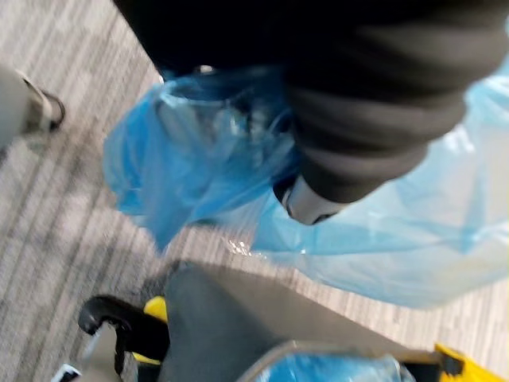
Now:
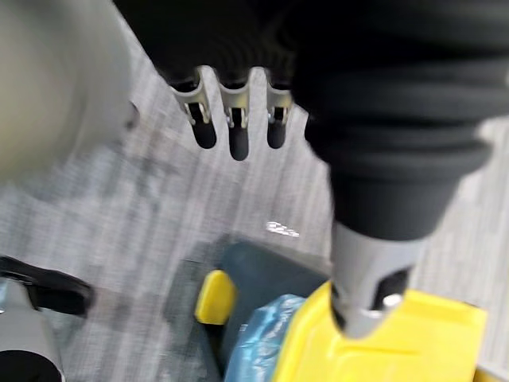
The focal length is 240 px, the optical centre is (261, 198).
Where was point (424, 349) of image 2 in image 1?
out of view
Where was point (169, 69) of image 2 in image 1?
on the gripper
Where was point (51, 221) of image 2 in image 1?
out of view
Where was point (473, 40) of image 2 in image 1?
on the gripper
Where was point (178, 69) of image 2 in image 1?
on the gripper
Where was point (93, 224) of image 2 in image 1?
out of view
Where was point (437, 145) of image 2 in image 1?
on the gripper
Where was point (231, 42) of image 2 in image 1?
on the gripper
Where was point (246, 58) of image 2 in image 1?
on the gripper
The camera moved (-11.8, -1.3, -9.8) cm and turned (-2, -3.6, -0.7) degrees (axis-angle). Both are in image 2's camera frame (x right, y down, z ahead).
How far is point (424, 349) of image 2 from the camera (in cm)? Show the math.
Same point in image 1: out of view, so can't triangulate
Depth ≈ 26.0 cm
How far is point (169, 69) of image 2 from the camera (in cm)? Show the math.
Same point in image 1: it moves with the camera, so can't triangulate
Depth ≈ 8.1 cm
